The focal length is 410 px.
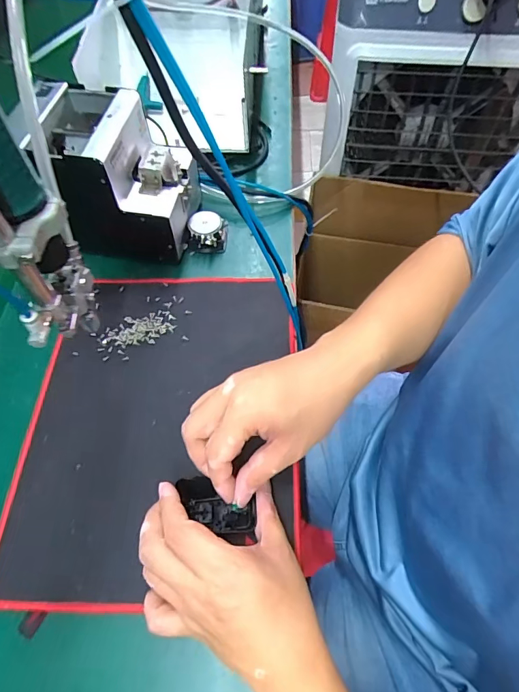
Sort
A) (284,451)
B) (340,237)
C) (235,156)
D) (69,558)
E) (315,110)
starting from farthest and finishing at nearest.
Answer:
(315,110)
(340,237)
(235,156)
(69,558)
(284,451)

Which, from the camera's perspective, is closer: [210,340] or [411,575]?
[411,575]

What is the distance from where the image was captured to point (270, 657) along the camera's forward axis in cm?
27.2

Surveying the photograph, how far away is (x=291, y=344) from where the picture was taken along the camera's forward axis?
0.463m

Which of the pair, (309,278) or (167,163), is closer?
(167,163)

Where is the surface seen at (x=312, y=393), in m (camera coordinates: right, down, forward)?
(0.040, 0.036, 0.310)

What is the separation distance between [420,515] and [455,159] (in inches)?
30.48

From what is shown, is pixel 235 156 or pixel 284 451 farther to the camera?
pixel 235 156

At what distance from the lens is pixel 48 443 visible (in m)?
0.402

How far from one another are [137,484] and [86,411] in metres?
0.094

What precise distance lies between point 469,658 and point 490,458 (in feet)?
0.680

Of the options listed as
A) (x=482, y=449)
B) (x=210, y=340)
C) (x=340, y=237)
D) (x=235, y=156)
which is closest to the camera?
(x=482, y=449)

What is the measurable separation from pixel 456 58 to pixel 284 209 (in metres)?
0.420

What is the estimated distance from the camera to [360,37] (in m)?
0.676

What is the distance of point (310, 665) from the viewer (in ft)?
0.893

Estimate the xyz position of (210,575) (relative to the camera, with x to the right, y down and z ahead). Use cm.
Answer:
(-3.4, 15.9, 28.6)

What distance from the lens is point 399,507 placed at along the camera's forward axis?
0.398 metres

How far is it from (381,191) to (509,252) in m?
0.626

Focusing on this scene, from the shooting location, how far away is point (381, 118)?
0.797 meters

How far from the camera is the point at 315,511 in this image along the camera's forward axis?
553 millimetres

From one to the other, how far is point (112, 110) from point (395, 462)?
0.460m

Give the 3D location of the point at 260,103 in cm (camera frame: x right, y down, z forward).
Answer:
(0.2, -39.2, 66.7)

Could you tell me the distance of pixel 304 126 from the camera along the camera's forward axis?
71.98 inches
